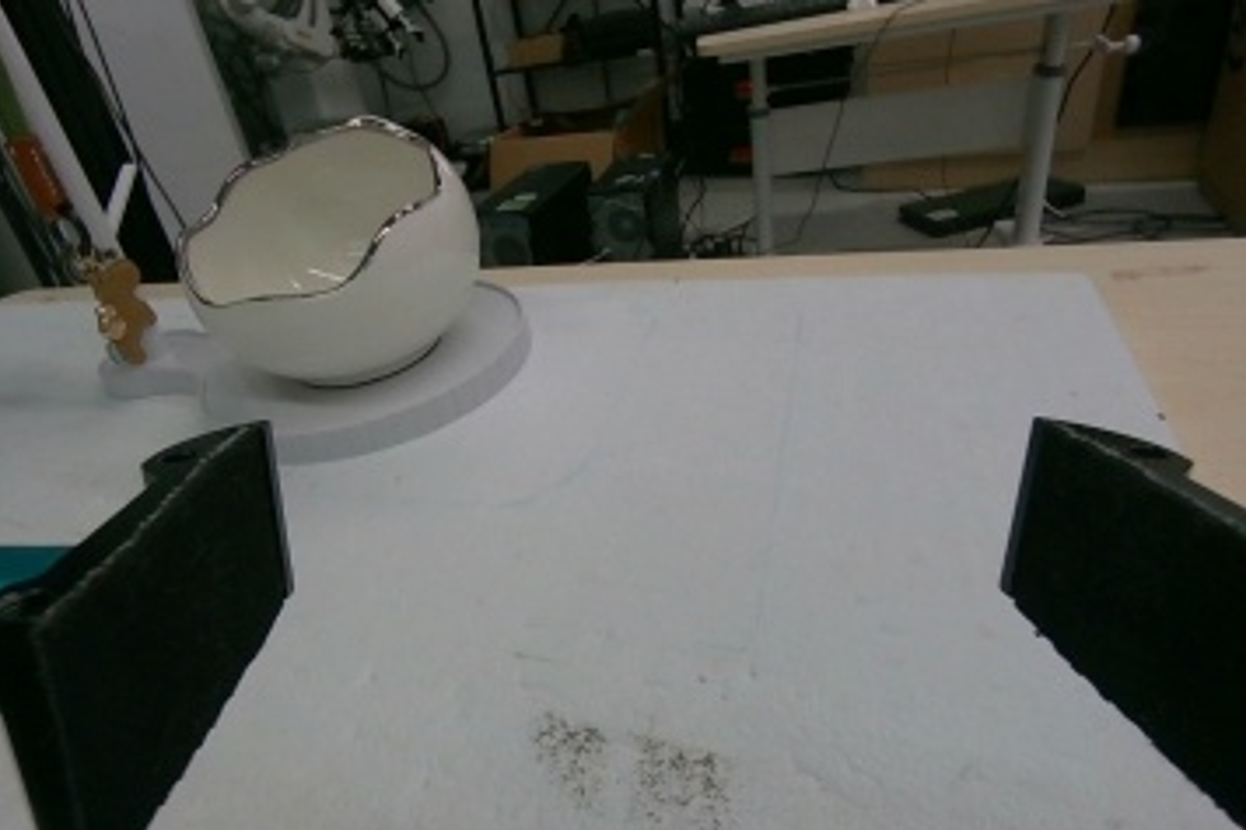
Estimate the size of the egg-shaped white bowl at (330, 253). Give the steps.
Real size ≈ 12.7 cm
Edge pixels: (205, 325), (468, 193)
Apparent size = √((468 − 205)² + (325 − 193)²) = 294 px
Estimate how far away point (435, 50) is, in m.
3.05
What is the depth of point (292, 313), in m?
0.30
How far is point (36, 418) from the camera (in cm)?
42.2
